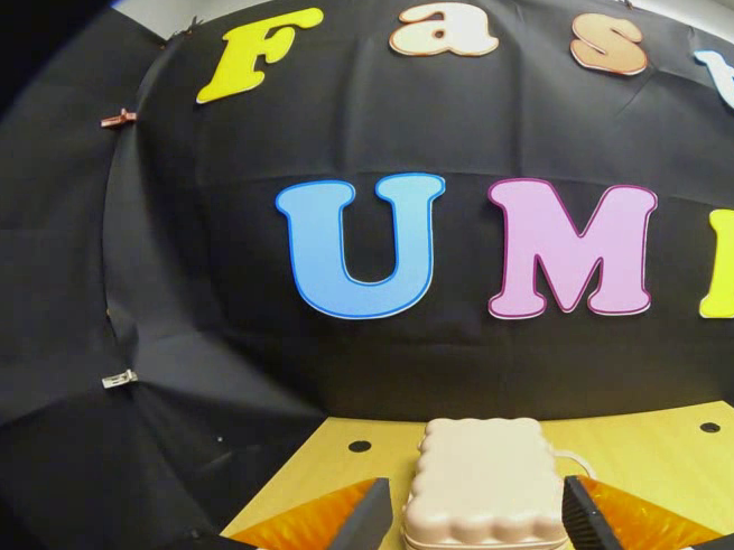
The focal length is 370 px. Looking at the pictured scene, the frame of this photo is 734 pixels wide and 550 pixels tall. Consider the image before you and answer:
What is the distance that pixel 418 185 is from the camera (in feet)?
2.055

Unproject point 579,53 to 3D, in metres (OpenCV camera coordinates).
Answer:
(0.353, -0.520, 0.486)

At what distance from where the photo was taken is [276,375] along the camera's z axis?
0.810 m

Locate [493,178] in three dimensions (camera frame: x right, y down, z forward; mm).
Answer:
(213, -201, 591)

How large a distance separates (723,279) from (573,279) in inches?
14.38

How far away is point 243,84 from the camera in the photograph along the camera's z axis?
0.677 meters

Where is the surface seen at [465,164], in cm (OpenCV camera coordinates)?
(16.3, -22.9, 59.8)

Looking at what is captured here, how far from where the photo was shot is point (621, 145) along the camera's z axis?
0.508m

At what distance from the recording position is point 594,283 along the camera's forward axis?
1.844ft

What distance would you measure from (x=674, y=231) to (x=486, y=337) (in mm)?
463

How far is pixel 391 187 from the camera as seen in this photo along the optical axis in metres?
0.640

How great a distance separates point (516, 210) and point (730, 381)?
28.24 inches

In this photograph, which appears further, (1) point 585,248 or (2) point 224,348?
(2) point 224,348

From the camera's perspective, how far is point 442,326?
65.4cm

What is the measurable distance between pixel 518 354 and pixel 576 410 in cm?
20.7

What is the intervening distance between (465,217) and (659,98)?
0.514 m

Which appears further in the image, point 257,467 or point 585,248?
point 257,467

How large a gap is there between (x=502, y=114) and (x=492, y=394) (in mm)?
631

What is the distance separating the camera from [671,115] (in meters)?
0.463

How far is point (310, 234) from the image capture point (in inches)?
27.29

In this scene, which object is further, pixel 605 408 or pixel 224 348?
pixel 224 348
